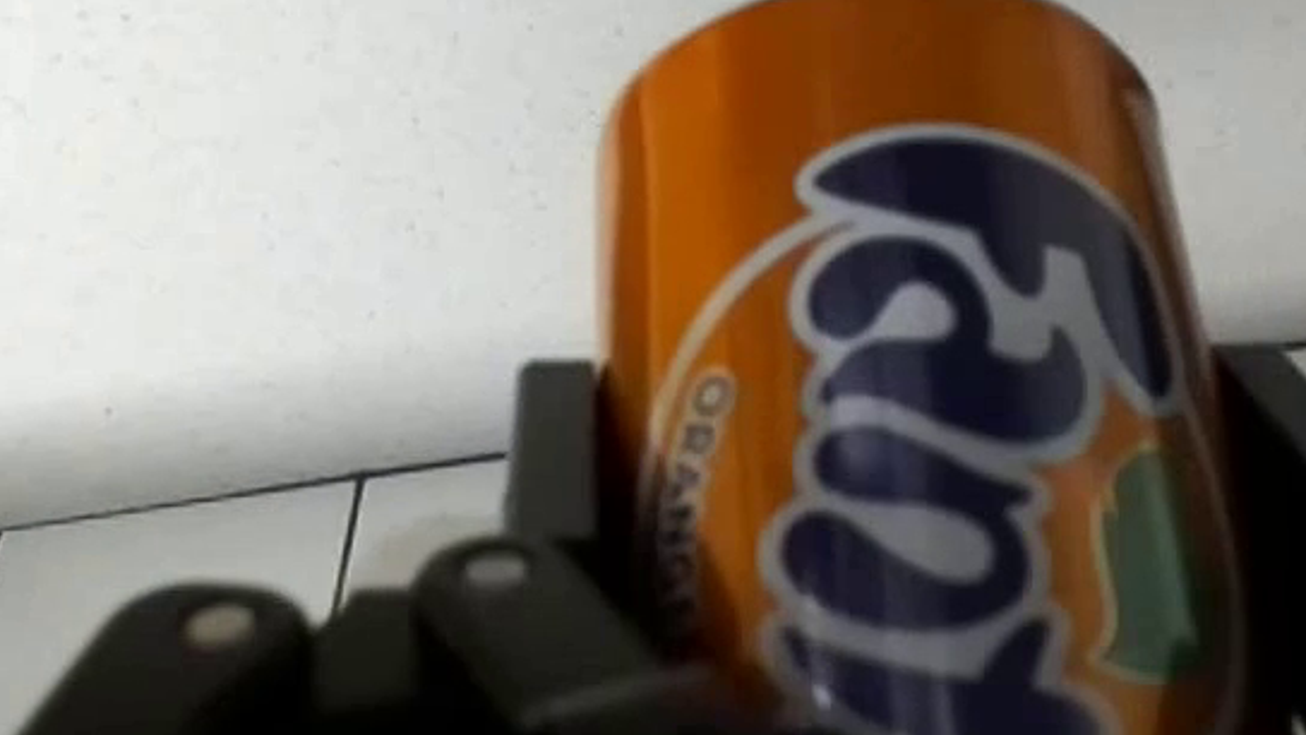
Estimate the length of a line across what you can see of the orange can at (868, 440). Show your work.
True span: about 4.9 cm
Edges: (624, 492), (1209, 370)
Span in the image = sqrt((1209 - 624)^2 + (492 - 370)^2) = 598 px
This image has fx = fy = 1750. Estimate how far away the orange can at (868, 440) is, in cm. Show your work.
Depth = focal length * true span / span in the image = 1750 * 4.9 / 598 = 14.3 cm
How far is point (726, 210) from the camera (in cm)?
15.2
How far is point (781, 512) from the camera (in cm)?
13.4
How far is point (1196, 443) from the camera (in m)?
0.139
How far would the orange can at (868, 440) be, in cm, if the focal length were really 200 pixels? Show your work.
Depth = focal length * true span / span in the image = 200 * 4.9 / 598 = 1.6 cm
